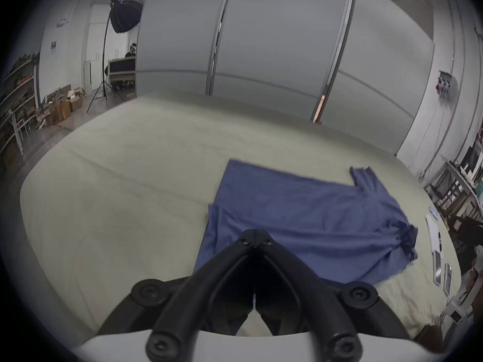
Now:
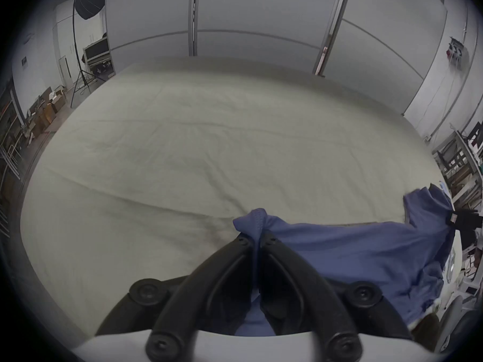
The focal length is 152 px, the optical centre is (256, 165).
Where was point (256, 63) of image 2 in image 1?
[261, 110]
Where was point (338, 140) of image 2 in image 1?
[325, 170]
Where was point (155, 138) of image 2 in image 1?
[182, 153]
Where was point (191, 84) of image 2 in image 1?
[210, 120]
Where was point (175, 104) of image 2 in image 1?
[198, 133]
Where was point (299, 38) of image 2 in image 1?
[299, 88]
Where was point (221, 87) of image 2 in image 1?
[233, 125]
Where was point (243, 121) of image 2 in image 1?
[249, 151]
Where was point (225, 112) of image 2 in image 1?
[236, 143]
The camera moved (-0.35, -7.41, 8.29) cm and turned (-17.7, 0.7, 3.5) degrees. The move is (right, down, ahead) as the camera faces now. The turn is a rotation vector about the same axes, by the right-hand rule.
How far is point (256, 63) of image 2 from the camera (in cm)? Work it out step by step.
Same point in image 1: (261, 110)
Lens distortion: too large to triangulate
Depth ~ 52.6 cm
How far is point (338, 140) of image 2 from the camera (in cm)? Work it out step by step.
Same point in image 1: (325, 170)
Lens distortion: too large to triangulate
Depth ~ 36.3 cm
